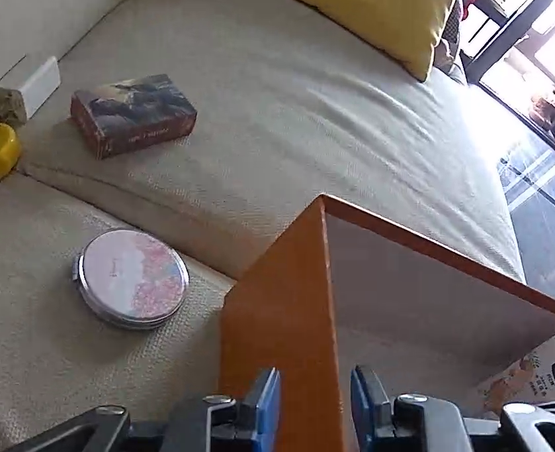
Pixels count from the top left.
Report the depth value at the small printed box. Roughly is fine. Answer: 14in
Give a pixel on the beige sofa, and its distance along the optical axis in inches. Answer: <292, 103>, 20in
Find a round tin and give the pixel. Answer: <133, 277>
